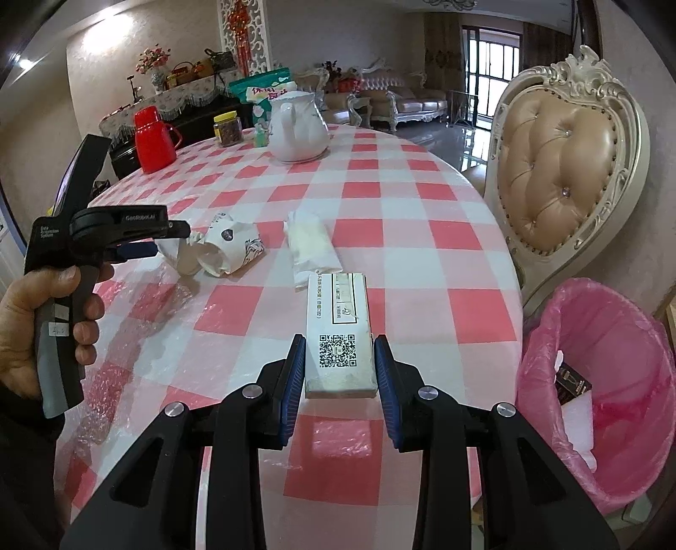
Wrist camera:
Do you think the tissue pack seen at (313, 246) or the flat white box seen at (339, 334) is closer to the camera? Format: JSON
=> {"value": "flat white box"}
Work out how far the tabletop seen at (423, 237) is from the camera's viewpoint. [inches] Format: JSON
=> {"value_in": 10.9}
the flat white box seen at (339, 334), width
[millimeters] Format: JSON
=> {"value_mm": 31}
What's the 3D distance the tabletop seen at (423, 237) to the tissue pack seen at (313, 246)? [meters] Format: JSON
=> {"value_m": 0.123}
